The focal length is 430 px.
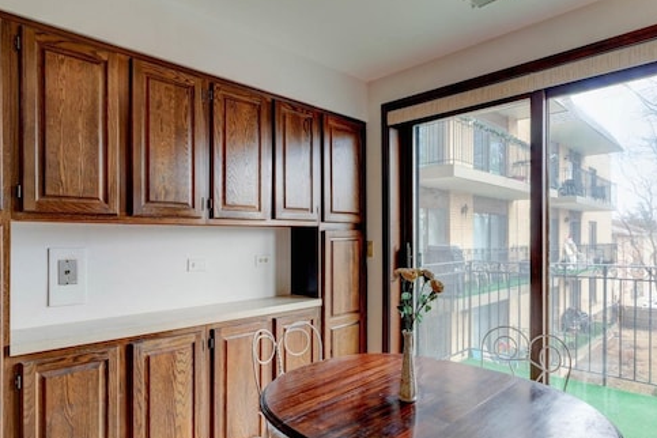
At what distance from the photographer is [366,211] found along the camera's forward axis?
137 inches

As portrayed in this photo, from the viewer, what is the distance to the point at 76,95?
7.09 ft

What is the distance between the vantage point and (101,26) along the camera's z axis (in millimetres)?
2233

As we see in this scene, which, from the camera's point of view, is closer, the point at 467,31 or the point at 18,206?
the point at 18,206

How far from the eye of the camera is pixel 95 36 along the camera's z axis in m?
2.21

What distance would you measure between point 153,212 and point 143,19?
3.32 ft

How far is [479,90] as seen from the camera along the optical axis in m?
2.75

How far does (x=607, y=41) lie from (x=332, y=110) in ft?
5.96

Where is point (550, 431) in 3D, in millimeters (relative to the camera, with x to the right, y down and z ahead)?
(711, 683, 1279)

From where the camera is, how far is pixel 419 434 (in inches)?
51.1

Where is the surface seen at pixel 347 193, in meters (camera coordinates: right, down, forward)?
(0.16, -0.19, 3.37)

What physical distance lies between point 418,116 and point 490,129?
0.53 metres

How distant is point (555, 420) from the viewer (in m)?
1.35

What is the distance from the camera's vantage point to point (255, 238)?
3217 millimetres

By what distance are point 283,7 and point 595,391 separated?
2.88 meters

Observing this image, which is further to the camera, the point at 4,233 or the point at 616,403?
the point at 616,403

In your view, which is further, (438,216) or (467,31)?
(438,216)

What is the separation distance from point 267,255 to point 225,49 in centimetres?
143

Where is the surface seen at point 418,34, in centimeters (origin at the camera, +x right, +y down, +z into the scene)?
(58, -116, 271)

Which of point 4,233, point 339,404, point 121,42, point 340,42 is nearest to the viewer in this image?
point 339,404

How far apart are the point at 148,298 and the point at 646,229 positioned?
286 centimetres

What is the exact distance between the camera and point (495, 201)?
2.86 m

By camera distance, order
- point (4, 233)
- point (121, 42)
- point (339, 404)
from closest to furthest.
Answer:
point (339, 404) → point (4, 233) → point (121, 42)
